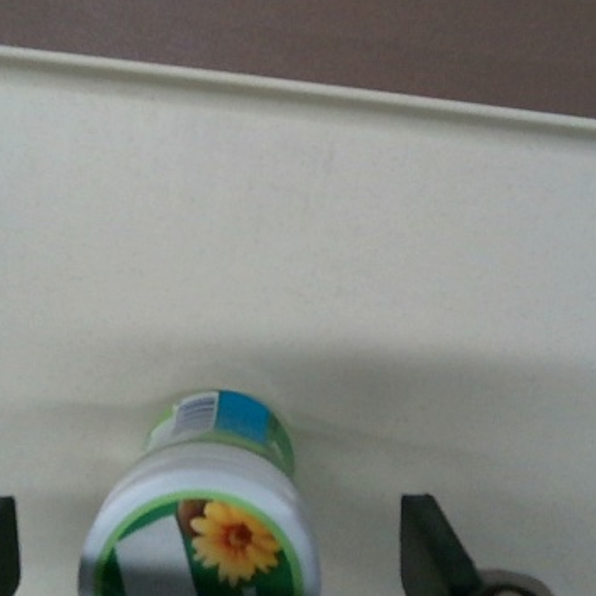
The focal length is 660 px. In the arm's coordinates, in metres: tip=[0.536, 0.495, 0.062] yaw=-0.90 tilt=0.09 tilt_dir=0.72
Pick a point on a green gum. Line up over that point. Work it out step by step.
Green gum: at (202, 564)
Where the gripper would land: (212, 501)
Error right in the image ~ -0.001 m
Error up in the image ~ -0.011 m
Image right, in the arm's axes = (cos(yaw), sin(yaw)) = (cos(-0.90), sin(-0.90)) = (0.622, -0.783)
Image up, in the arm's axes = (-sin(yaw), cos(yaw)) = (0.783, 0.622)
Move = error right * image right + error up * image up = -0.001 * (0.622, -0.783) + (-0.011) * (0.783, 0.622) = (-0.009, -0.006) m
Goal = tip + move = (0.536, 0.495) + (-0.009, -0.006) = (0.527, 0.489) m
Distance to move = sqrt((-0.009)**2 + (-0.006)**2) = 0.011 m
Lined up already (within 0.02 m)? 0.011 < 0.02, so yes
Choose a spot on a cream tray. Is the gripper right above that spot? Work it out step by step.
Cream tray: at (466, 293)
Where the gripper would land: (212, 501)
Error right in the image ~ 0.083 m
Error up in the image ~ 0.042 m
Image right, in the arm's axes = (cos(yaw), sin(yaw)) = (cos(-0.90), sin(-0.90)) = (0.622, -0.783)
Image up, in the arm's axes = (-sin(yaw), cos(yaw)) = (0.783, 0.622)
Move = error right * image right + error up * image up = 0.083 * (0.622, -0.783) + 0.042 * (0.783, 0.622) = (0.085, -0.039) m
Goal = tip + move = (0.536, 0.495) + (0.085, -0.039) = (0.621, 0.456) m
Distance to move = sqrt(0.085**2 + (-0.039)**2) = 0.094 m
Lined up (within 0.02 m)? 0.094 >= 0.02, so no
